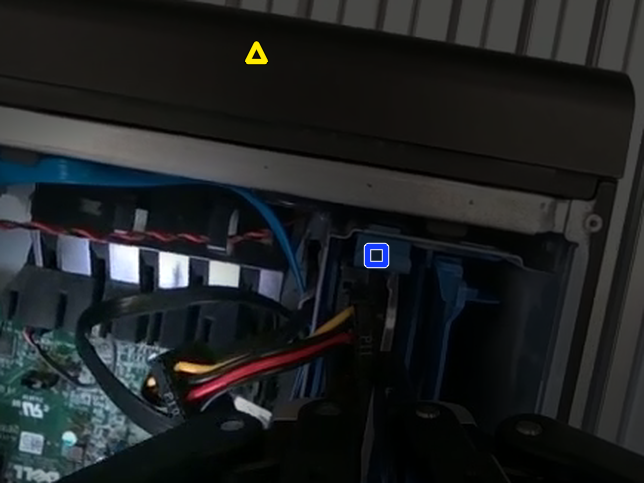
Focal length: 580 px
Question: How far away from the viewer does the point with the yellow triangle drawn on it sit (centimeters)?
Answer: That's 15.5 cm.

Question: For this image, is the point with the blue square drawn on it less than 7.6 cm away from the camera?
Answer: No.

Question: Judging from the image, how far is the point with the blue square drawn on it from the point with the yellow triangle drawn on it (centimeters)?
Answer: About 6.6 cm apart.

